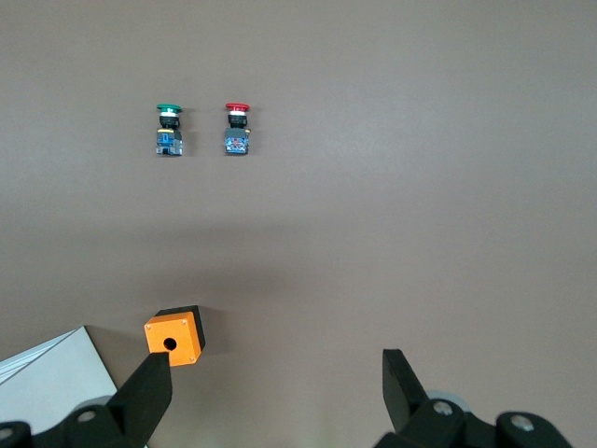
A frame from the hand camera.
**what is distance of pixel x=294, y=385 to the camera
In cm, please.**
66.3 cm

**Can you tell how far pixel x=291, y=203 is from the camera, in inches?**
24.2 in

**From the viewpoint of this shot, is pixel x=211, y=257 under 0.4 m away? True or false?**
False

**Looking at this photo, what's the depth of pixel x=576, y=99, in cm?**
58.4 cm

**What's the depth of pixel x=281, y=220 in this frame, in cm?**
61.8 cm

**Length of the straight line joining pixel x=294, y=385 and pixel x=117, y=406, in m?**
0.600 m

